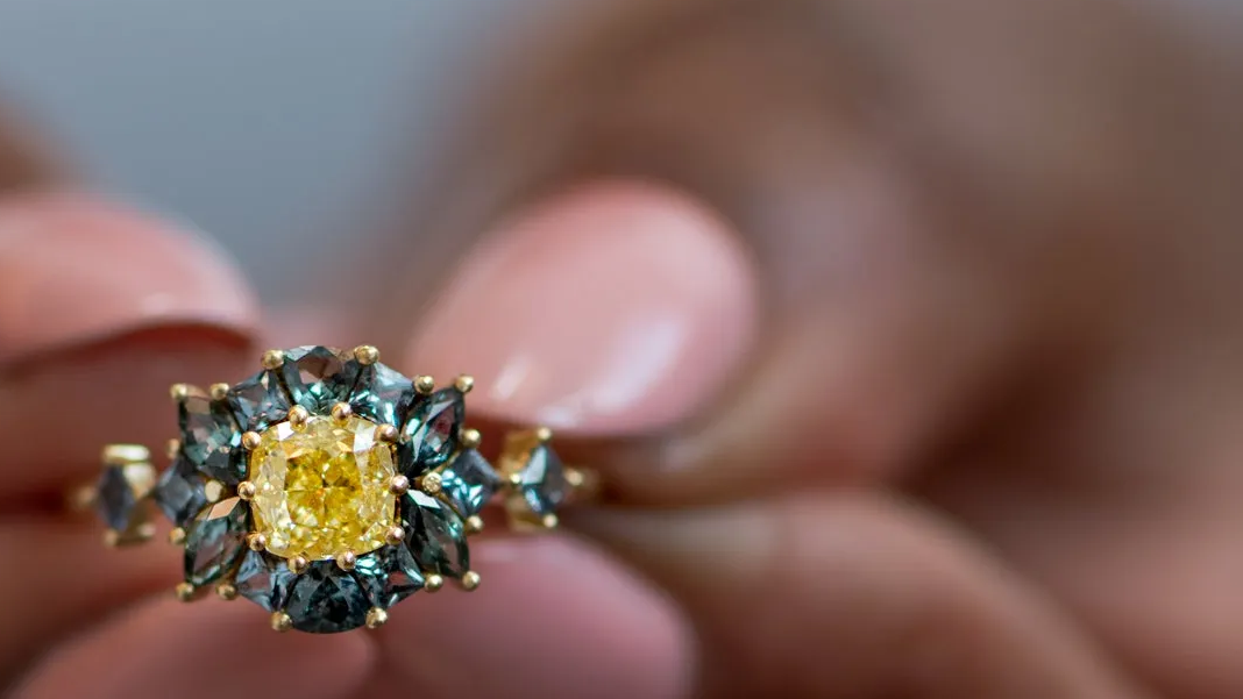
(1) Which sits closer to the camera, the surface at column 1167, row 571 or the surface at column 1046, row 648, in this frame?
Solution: surface at column 1046, row 648
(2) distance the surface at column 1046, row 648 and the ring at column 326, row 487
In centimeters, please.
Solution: 3
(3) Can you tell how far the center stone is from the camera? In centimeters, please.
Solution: 11
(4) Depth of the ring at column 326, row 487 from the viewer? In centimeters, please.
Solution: 11
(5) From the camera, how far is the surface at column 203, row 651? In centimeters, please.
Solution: 11
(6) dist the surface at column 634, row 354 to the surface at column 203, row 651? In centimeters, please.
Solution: 2
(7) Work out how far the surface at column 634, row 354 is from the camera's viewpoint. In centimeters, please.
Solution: 11
